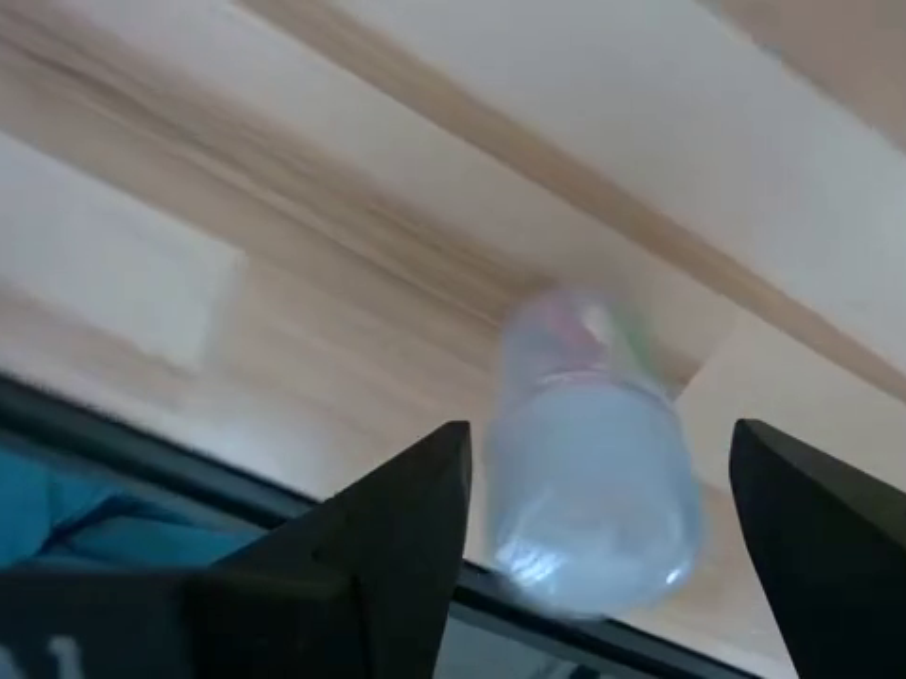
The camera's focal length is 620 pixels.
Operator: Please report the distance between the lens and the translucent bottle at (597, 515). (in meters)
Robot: That's 0.094 meters.
